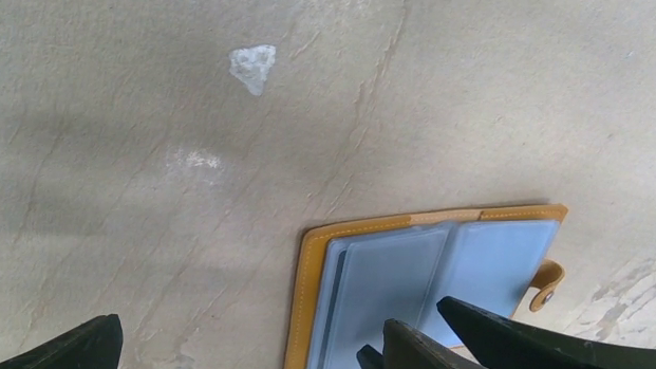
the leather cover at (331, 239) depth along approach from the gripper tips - 6.3 cm
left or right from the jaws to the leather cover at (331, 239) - right
